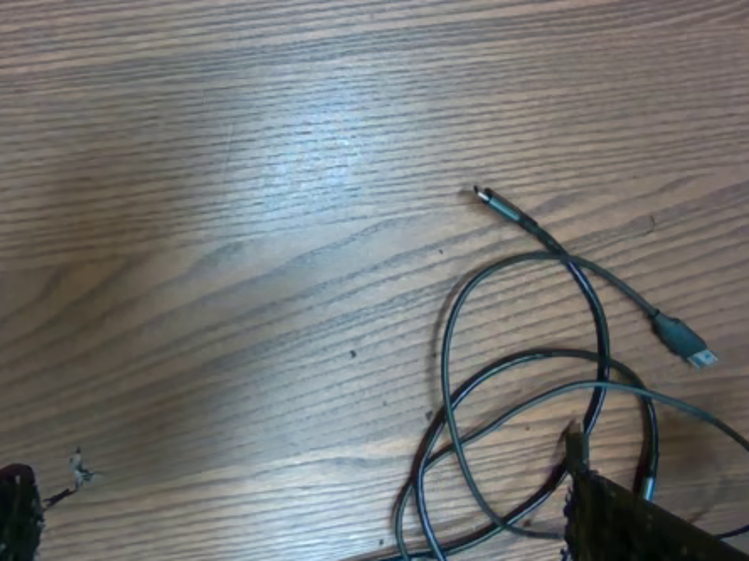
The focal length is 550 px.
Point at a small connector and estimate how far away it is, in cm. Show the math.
Location: (682, 339)
Opposite edges: (653, 316), (711, 365)
Size in pixels = √((711 − 653)² + (365 − 316)²) = 76 px
Real size ≈ 4.6 cm
Distance = focal length × real size / size in pixels = 550 × 4.6 / 76 = 33.3 cm
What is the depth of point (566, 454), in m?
0.325
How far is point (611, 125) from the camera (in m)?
0.296
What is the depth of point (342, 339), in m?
0.293
